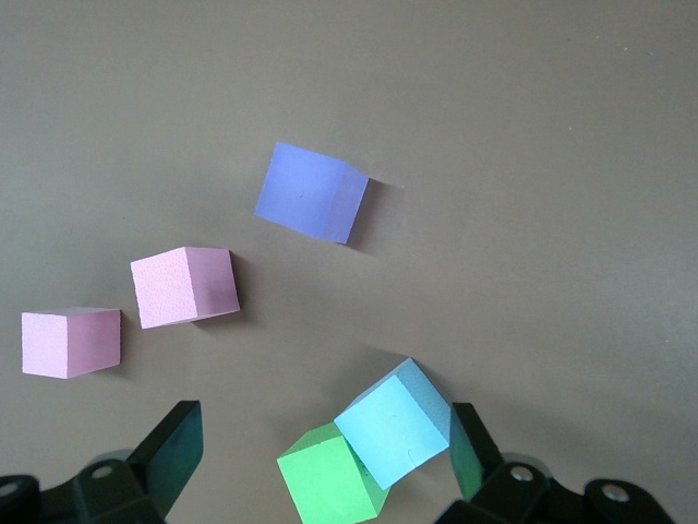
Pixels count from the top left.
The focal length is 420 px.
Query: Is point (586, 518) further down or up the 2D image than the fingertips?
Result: down
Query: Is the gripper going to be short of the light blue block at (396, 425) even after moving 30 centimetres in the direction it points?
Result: no
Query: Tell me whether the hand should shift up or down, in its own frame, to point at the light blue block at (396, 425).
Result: down
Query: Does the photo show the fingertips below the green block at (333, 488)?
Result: no
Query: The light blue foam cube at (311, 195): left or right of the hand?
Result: left
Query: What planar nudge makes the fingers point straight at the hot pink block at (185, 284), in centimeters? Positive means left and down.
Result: [+12.7, -3.1]
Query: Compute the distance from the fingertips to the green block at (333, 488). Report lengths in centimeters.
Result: 17.7
